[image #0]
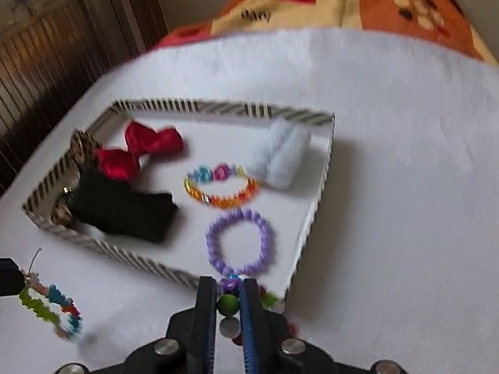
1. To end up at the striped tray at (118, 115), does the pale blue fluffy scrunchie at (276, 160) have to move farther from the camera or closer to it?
farther
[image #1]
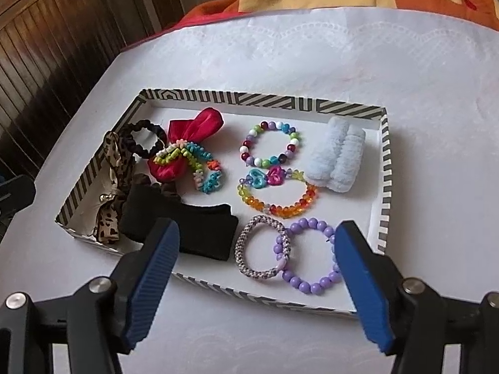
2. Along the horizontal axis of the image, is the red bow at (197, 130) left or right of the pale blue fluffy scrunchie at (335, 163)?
left
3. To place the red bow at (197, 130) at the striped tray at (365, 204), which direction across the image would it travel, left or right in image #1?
right
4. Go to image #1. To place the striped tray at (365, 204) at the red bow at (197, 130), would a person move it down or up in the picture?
up
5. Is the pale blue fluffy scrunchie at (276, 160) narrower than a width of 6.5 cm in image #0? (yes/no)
yes
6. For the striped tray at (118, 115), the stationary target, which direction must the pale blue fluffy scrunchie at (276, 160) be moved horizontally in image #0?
left
